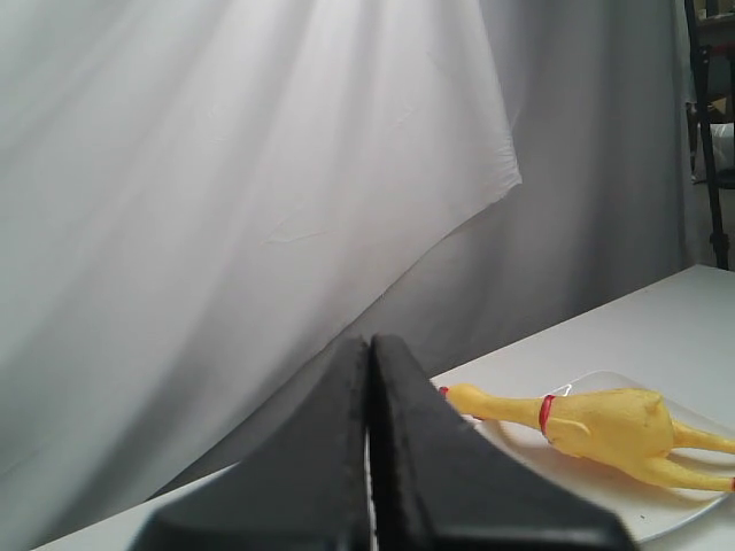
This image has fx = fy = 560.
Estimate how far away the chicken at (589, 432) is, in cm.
54.4
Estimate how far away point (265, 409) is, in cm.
100.5
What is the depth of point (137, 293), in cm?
88.8
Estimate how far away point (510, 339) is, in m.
1.128
